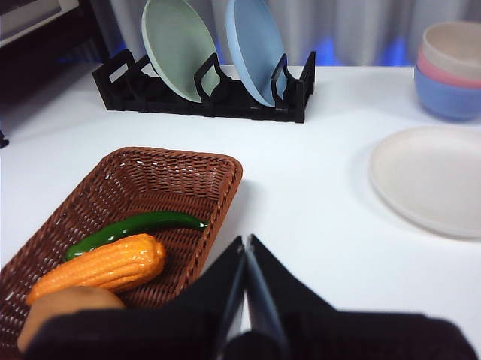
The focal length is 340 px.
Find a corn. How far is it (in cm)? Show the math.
Location: (124, 264)
Edge pixels: (26, 301), (164, 249)
Apparent size = √((164 − 26)² + (301 − 249)²) = 147 px
True size ≈ 14.0 cm
Distance from the camera = focal length × true size / apparent size = 340 × 14.0 / 147 = 32.4 cm
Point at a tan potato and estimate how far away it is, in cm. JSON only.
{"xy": [74, 299], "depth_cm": 29.1}
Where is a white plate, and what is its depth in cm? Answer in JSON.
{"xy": [425, 169], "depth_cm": 46.0}
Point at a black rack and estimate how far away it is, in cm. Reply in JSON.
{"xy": [137, 91], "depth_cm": 67.4}
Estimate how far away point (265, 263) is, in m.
0.104
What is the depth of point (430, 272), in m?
0.353
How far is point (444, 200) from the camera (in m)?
0.417
